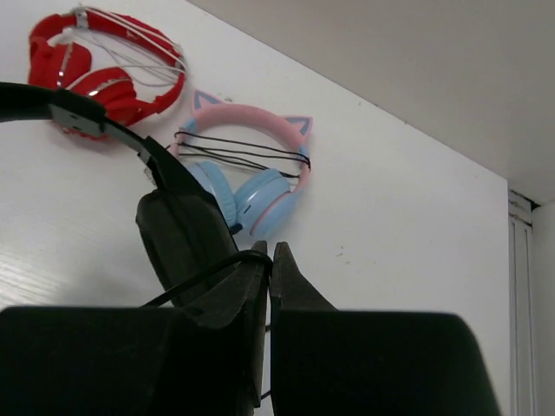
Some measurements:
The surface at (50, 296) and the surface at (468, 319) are 526 mm apart.
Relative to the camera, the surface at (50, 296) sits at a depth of 330 mm.
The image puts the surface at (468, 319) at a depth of 489 mm.
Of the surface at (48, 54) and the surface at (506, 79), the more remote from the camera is the surface at (506, 79).
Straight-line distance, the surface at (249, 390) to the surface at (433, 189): 563 mm.
